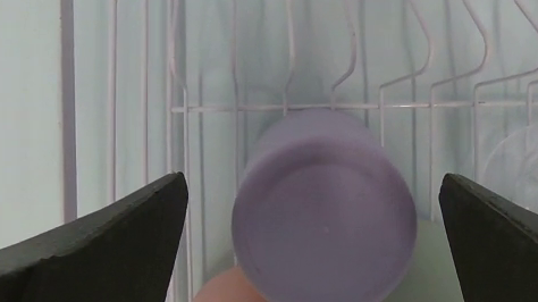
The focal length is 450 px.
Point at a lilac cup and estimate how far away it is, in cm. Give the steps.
Position in the image: (325, 215)
Edges: (244, 271), (393, 166)
Size in pixels = sqrt((393 - 244)^2 + (271 - 166)^2) = 182 px
Real size ≈ 5.7 cm
Depth = focal length * real size / size in pixels = 450 * 5.7 / 182 = 14.1 cm
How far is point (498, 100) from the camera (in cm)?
29.1
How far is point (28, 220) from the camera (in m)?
0.30
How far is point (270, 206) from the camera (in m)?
0.14
